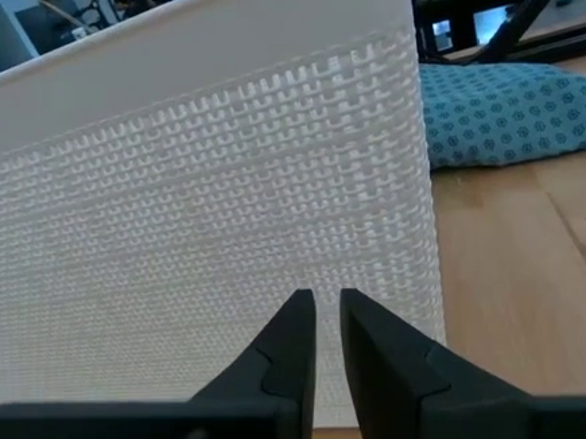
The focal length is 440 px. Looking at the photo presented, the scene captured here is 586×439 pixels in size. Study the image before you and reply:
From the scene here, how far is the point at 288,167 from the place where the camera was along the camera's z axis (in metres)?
0.14

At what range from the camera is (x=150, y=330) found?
0.19m

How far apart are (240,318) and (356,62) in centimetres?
11.0

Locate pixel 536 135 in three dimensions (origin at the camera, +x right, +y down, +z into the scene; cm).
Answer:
(22.0, -7.6, 39.8)

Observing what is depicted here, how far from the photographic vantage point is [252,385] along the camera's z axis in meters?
0.06

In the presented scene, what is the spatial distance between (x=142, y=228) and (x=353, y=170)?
7.9cm

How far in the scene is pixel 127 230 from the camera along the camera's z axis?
15.9 cm

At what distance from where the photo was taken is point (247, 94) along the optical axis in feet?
0.41

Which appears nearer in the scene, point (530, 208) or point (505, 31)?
point (530, 208)

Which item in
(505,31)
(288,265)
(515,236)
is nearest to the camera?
(288,265)

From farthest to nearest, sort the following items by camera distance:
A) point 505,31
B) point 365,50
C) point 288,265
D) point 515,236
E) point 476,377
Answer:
1. point 505,31
2. point 515,236
3. point 288,265
4. point 365,50
5. point 476,377

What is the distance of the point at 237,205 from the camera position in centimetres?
14.9

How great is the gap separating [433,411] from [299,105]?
0.307ft

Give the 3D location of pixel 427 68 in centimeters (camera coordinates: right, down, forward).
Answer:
(16.4, -18.6, 53.9)

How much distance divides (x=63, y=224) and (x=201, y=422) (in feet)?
0.48

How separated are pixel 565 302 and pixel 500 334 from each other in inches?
1.79

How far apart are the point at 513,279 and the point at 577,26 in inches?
20.81

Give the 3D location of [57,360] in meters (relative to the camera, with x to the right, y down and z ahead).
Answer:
(-0.114, 0.068, 0.206)

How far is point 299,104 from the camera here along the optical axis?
0.416 ft

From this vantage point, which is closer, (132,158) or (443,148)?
(132,158)

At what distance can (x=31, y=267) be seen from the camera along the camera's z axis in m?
0.17

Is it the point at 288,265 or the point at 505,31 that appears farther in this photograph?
the point at 505,31

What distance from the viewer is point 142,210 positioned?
0.15m
